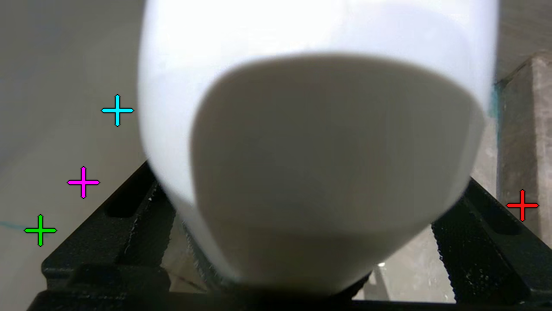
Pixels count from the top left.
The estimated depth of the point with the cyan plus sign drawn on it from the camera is 8.2 inches.
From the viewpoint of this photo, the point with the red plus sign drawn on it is 9.8 inches away.
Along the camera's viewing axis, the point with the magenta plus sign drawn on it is 7.7 inches out.
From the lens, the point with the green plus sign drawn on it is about 7.1 inches away.
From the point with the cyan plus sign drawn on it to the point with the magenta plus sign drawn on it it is 2.3 inches.
